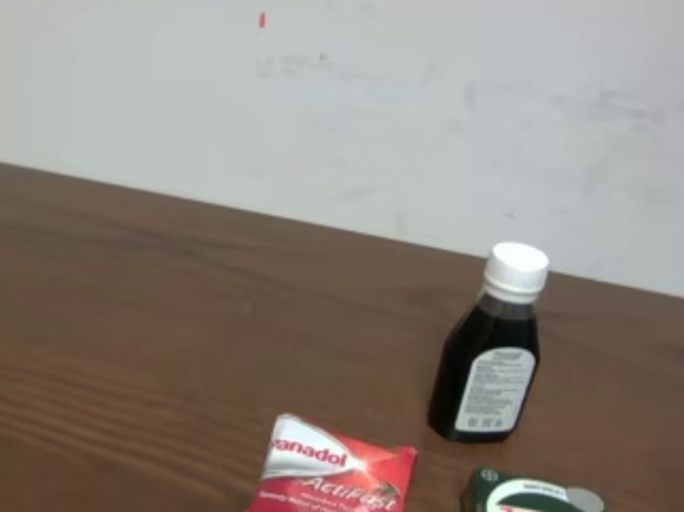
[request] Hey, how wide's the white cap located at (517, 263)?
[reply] 1.1 inches
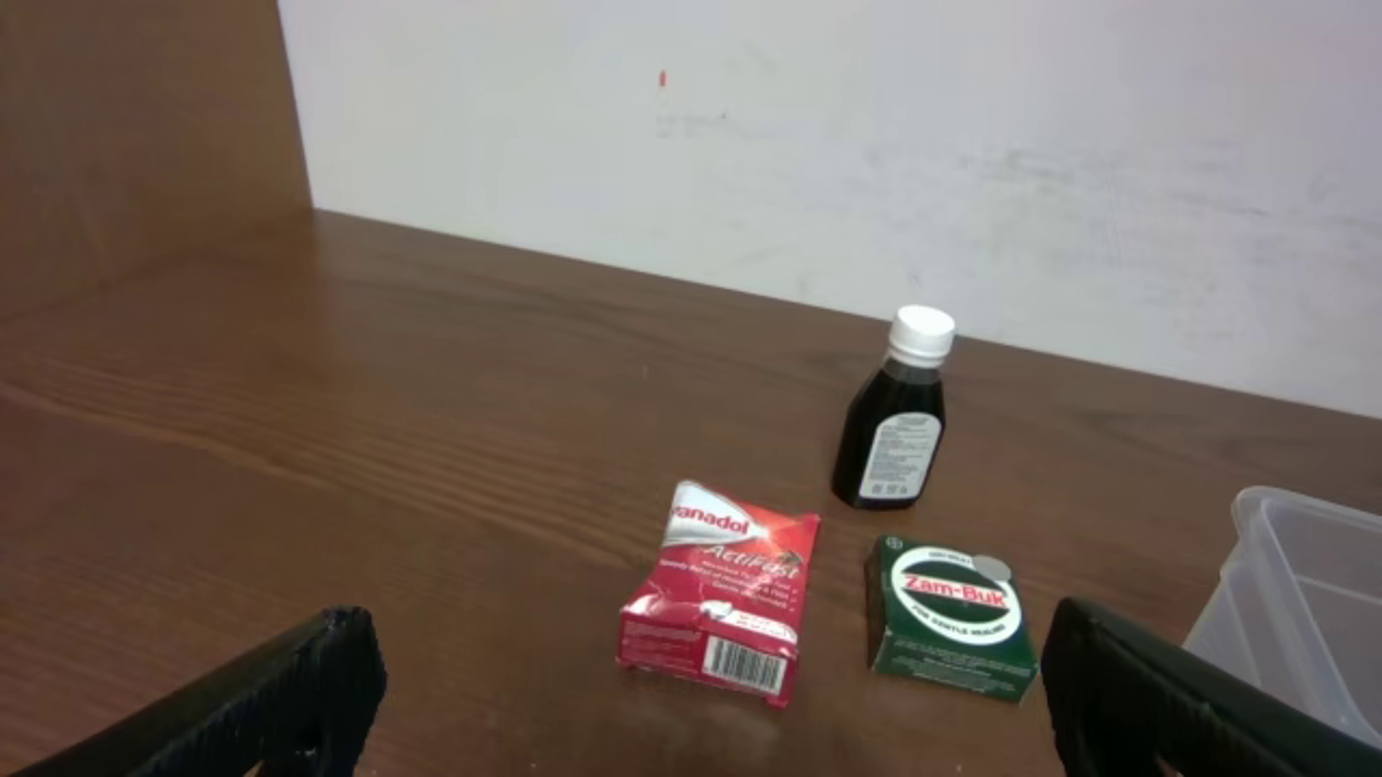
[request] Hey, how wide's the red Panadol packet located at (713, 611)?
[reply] 2.4 inches
